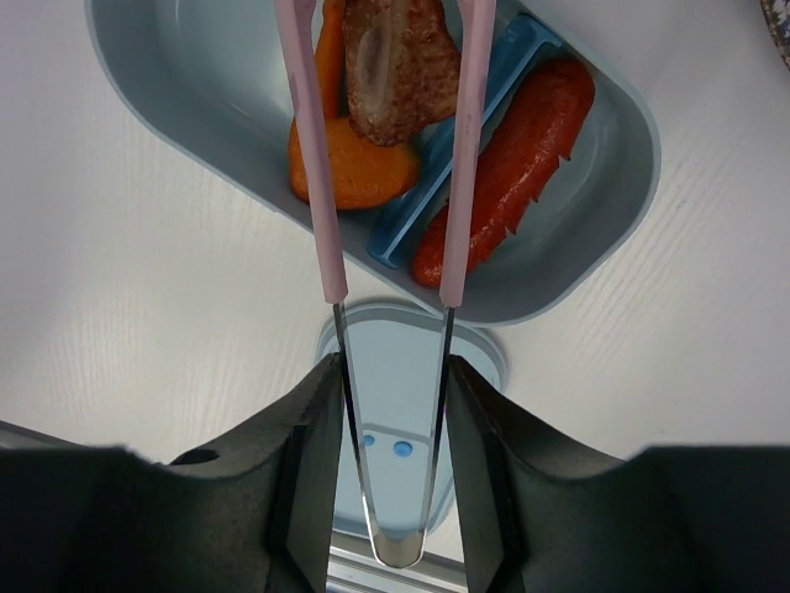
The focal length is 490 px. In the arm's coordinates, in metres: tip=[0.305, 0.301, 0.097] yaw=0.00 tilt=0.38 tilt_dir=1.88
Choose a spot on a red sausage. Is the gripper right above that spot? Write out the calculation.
Red sausage: pixel (536, 135)
Going straight down, the gripper lands at: (409, 293)
Gap right in the picture ≈ 0.042 m
Gap up in the picture ≈ 0.059 m
Picture right, in the arm's axes = (cos(yaw), sin(yaw)) = (cos(0.00), sin(0.00)) = (1.000, 0.000)
Picture up, in the arm's axes = (-sin(yaw), cos(yaw)) = (0.000, 1.000)
Move = gap right × picture right + gap up × picture up = 0.042 × (1.000, 0.000) + 0.059 × (0.000, 1.000) = (0.042, 0.059) m
New position = tip + move = (0.305, 0.301) + (0.042, 0.059) = (0.347, 0.360) m
Distance to move = √(0.042² + 0.059²) = 0.072 m
Lined up (within 0.02 m)? 0.072 ≥ 0.02, so no
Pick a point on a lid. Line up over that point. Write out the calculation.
Lid: pixel (393, 336)
Going straight down, the gripper lands at: (409, 293)
Gap right in the picture ≈ -0.012 m
Gap up in the picture ≈ -0.046 m
Picture right, in the arm's axes = (cos(yaw), sin(yaw)) = (cos(0.00), sin(0.00)) = (1.000, 0.000)
Picture up, in the arm's axes = (-sin(yaw), cos(yaw)) = (0.000, 1.000)
Move = gap right × picture right + gap up × picture up = -0.012 × (1.000, 0.000) + (-0.046) × (0.000, 1.000) = (-0.012, -0.046) m
New position = tip + move = (0.305, 0.301) + (-0.012, -0.046) = (0.293, 0.255) m
Distance to move = √((-0.012)² + (-0.046)²) = 0.048 m
Lined up before the move (within 0.02 m)? 0.048 ≥ 0.02, so no
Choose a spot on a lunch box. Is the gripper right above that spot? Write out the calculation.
Lunch box: pixel (195, 67)
Going straight down, the gripper lands at: (409, 293)
Gap right in the picture ≈ -0.087 m
Gap up in the picture ≈ 0.079 m
Picture right, in the arm's axes = (cos(yaw), sin(yaw)) = (cos(0.00), sin(0.00)) = (1.000, 0.000)
Picture up, in the arm's axes = (-sin(yaw), cos(yaw)) = (0.000, 1.000)
Move = gap right × picture right + gap up × picture up = -0.087 × (1.000, 0.000) + 0.079 × (0.000, 1.000) = (-0.087, 0.079) m
New position = tip + move = (0.305, 0.301) + (-0.087, 0.079) = (0.218, 0.380) m
Distance to move = √((-0.087)² + 0.079²) = 0.118 m
Lined up (within 0.02 m)? 0.118 ≥ 0.02, so no
